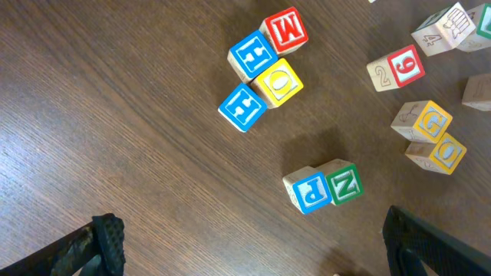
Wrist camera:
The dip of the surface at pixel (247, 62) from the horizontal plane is 1 deg.
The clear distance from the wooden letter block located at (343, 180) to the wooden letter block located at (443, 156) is 6.9 cm.
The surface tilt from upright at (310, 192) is 89 deg.
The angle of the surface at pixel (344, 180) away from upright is 89 deg.
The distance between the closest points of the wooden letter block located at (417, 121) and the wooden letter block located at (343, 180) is 6.4 cm.
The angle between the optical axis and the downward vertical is 8 deg.
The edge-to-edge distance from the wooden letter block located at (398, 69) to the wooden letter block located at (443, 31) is 2.9 cm.
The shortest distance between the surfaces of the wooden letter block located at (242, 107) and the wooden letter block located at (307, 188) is 5.9 cm.
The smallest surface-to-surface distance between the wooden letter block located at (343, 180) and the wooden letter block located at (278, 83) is 6.9 cm.
